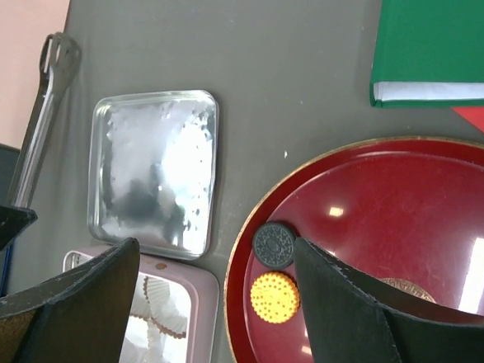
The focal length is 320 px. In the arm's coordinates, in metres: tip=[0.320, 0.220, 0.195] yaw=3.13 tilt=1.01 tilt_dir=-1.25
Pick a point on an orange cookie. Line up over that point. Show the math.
Orange cookie: at (274, 297)
Where the gripper would land: (304, 231)
Gap right in the image: about -0.026 m
Gap up in the image: about -0.062 m
Image right, in the arm's axes = (cos(yaw), sin(yaw)) = (cos(3.13), sin(3.13)) = (-1.000, 0.012)
Image up, in the arm's axes = (-sin(yaw), cos(yaw)) = (-0.012, -1.000)
Move = gap right * image right + gap up * image up = -0.026 * (-1.000, 0.012) + (-0.062) * (-0.012, -1.000) = (0.027, 0.062) m
Target = tip + move = (0.320, 0.220) + (0.027, 0.062) = (0.347, 0.282) m
Length of the move = sqrt(0.027^2 + 0.062^2) = 0.068 m
Lined up already (within 0.02 m)? 0.068 >= 0.02, so no
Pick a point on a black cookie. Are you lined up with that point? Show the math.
Black cookie: at (274, 244)
Where the gripper would land: (304, 231)
Gap right in the image: about -0.025 m
Gap up in the image: about -0.012 m
Image right, in the arm's axes = (cos(yaw), sin(yaw)) = (cos(3.13), sin(3.13)) = (-1.000, 0.012)
Image up, in the arm's axes = (-sin(yaw), cos(yaw)) = (-0.012, -1.000)
Move = gap right * image right + gap up * image up = -0.025 * (-1.000, 0.012) + (-0.012) * (-0.012, -1.000) = (0.025, 0.012) m
Target = tip + move = (0.320, 0.220) + (0.025, 0.012) = (0.345, 0.232) m
Length of the move = sqrt(0.025^2 + 0.012^2) = 0.028 m
Lined up (within 0.02 m)? 0.028 >= 0.02, so no
